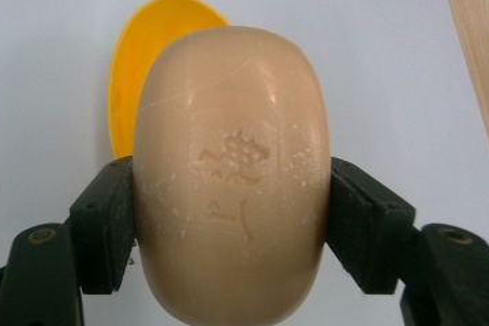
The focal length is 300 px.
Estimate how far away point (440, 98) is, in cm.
23.0
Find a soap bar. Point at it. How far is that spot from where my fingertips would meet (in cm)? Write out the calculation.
Where the fingertips would meet: at (226, 179), depth: about 11.2 cm
Soap bar: at (232, 152), depth: about 7.5 cm
Forward = object depth - fingertip depth = 7.5 - 11.2 = -3.7 cm
Right of the fingertips: about -0.1 cm
Down from the fingertips: about -0.9 cm
Distance = sqrt(forward^2 + right^2 + down^2) = sqrt((-3.7)^2 + (-0.1)^2 + (-0.9)^2) = 3.8 cm
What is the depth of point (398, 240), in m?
0.069
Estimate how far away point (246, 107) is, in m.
0.075
